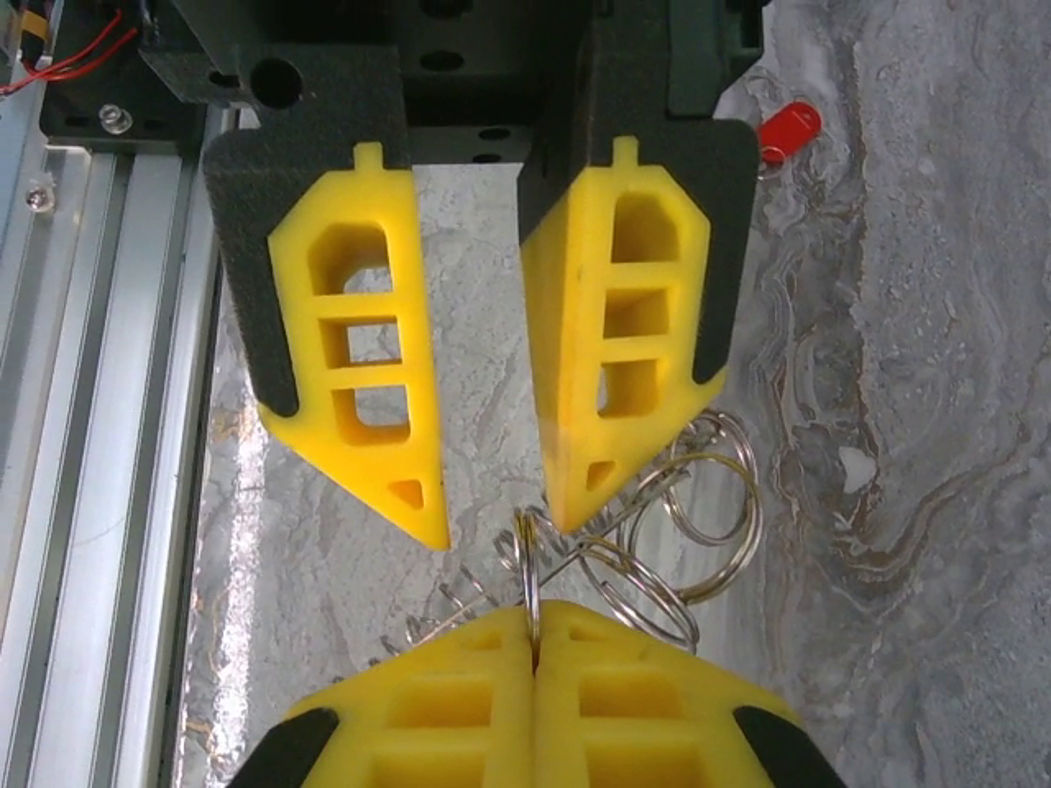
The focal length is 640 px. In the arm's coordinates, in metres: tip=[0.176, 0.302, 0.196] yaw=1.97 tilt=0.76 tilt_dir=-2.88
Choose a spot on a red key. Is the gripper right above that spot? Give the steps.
Red key: pixel (793, 127)
Where the gripper would land: (478, 614)
Offset right in the picture ≈ 0.164 m
Offset up in the picture ≈ 0.242 m
Picture right, in the arm's axes = (cos(yaw), sin(yaw)) = (cos(1.97), sin(1.97)) = (-0.389, 0.921)
Picture up, in the arm's axes = (-sin(yaw), cos(yaw)) = (-0.921, -0.389)
Move = offset right × picture right + offset up × picture up = 0.164 × (-0.389, 0.921) + 0.242 × (-0.921, -0.389) = (-0.287, 0.057) m
New position = tip + move = (0.176, 0.302) + (-0.287, 0.057) = (-0.111, 0.359) m
Distance to move = √((-0.287)² + 0.057²) = 0.293 m
Lined up (within 0.02 m)? 0.293 ≥ 0.02, so no
